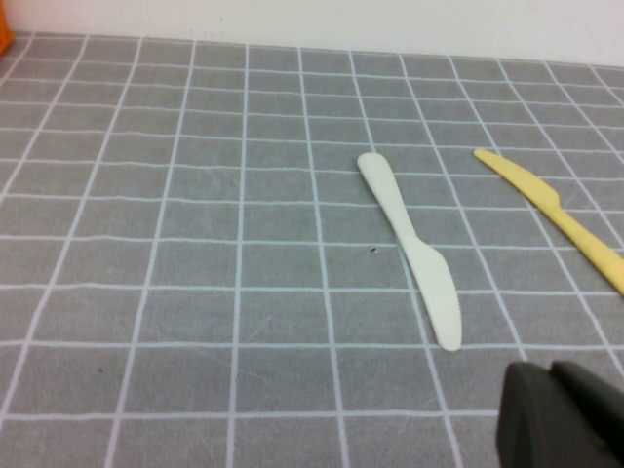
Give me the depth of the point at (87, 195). About 14.7 inches
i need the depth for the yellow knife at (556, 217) About 15.7 inches
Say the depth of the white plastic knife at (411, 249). About 14.3 inches
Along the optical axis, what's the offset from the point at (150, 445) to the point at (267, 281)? About 3.1 inches
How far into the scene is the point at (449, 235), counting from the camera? About 14.9 inches
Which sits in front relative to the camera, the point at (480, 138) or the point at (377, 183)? The point at (377, 183)
